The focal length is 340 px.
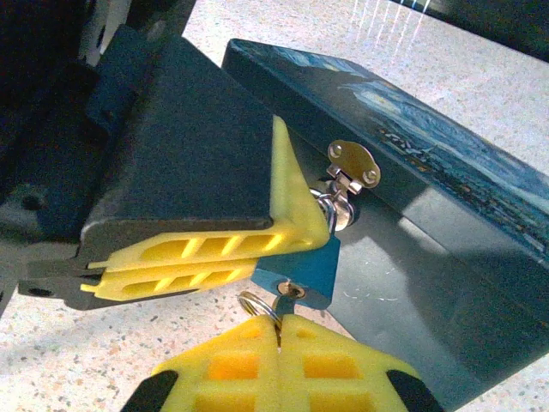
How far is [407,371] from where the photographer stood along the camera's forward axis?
63mm

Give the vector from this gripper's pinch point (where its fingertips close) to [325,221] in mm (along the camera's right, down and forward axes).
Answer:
(14, -31, 9)

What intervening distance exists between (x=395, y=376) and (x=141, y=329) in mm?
160

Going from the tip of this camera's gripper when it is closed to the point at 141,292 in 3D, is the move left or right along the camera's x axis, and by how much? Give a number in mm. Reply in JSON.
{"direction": "left", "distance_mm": 39}

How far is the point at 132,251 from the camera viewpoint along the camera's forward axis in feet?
0.221

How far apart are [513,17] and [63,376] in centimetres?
59.0

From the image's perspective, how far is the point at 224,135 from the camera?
7.8 centimetres

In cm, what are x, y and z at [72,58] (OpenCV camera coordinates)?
(-4.4, -3.2, 7.1)

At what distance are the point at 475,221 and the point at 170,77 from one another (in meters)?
0.096

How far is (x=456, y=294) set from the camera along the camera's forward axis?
4.68 inches

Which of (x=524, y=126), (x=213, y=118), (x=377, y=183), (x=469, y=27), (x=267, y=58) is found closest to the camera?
(x=213, y=118)

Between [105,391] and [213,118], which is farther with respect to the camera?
[105,391]

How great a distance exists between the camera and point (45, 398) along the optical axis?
16.1cm

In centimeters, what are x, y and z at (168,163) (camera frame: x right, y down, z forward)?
(-2.1, -0.9, 6.5)

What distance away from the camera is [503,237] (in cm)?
10.0

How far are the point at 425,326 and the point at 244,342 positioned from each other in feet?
0.289

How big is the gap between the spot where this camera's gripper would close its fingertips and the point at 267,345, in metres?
0.020

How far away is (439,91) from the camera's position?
0.354m

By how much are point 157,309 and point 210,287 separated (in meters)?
0.097

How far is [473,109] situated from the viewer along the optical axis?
33.9 cm

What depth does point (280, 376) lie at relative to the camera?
0.062 meters

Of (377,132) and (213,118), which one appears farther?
(377,132)

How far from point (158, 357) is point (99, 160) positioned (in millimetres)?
144

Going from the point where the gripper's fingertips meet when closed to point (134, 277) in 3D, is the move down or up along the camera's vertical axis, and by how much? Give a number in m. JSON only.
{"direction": "up", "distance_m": 0.018}

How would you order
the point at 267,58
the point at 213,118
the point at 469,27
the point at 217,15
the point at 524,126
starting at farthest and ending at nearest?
the point at 469,27 → the point at 217,15 → the point at 524,126 → the point at 267,58 → the point at 213,118

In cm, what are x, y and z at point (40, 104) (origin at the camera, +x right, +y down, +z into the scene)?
(-4.4, -2.0, 6.2)

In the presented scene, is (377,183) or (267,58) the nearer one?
(377,183)
